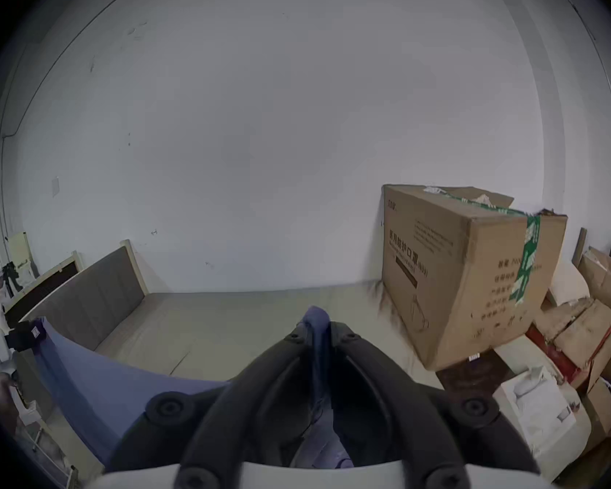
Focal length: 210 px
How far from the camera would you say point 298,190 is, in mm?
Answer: Close to 915mm.
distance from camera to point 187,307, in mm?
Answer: Roughly 968mm.
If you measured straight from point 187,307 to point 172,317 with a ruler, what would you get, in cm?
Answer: My estimate is 10.7cm.
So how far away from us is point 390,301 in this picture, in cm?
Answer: 87.4cm.
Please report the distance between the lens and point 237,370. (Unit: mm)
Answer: Looks like 603mm.
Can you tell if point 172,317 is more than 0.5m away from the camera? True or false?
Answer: True.
